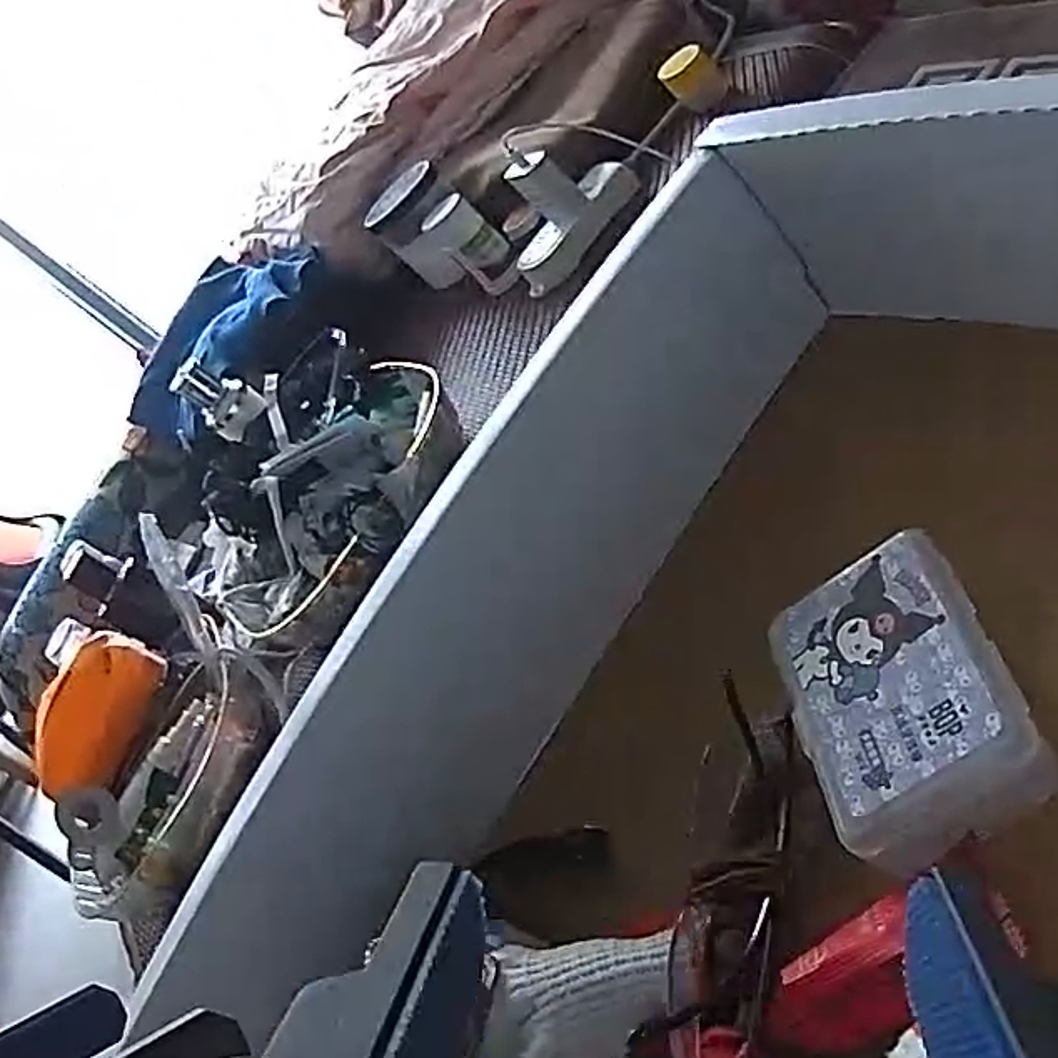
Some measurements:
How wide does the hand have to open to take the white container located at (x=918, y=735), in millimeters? 58 mm.
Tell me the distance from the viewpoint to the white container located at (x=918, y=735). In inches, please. 10.2 in.
